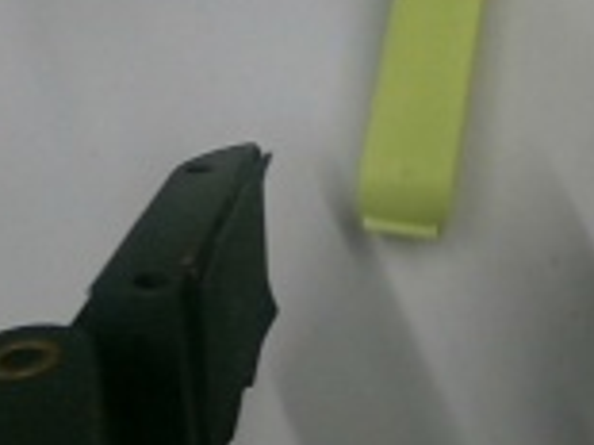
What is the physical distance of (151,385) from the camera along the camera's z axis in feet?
0.234

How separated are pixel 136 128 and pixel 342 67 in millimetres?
33

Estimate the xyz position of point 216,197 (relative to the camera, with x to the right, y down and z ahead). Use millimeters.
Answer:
(-8, -3, 85)

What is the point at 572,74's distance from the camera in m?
0.121

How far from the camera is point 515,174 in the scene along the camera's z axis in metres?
0.118

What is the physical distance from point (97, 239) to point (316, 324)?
0.035 m

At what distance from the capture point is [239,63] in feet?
0.428

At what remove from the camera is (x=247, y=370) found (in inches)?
3.51

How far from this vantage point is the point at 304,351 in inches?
4.59

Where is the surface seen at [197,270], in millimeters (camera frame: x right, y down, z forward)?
(-8, 4, 74)

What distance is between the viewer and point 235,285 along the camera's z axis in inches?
3.33

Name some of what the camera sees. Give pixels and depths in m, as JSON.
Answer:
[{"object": "clip", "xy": [438, 17], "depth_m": 0.115}]

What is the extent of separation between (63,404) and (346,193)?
0.065m

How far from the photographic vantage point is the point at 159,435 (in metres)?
0.072

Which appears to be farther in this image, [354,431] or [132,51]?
[132,51]
